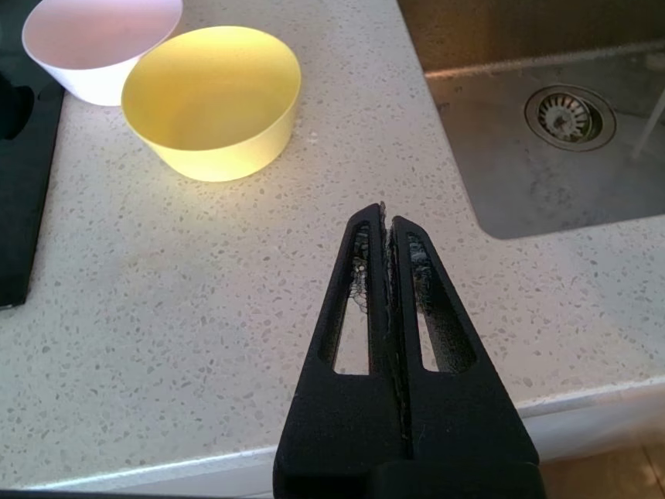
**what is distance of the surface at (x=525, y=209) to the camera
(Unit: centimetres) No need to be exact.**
58

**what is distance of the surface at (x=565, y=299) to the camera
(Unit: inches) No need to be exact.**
12

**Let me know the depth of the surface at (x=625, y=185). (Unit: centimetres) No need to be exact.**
59

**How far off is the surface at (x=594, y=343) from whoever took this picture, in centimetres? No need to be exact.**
28

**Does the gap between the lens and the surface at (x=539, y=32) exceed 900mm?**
No

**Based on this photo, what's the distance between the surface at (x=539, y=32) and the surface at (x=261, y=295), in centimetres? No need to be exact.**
58

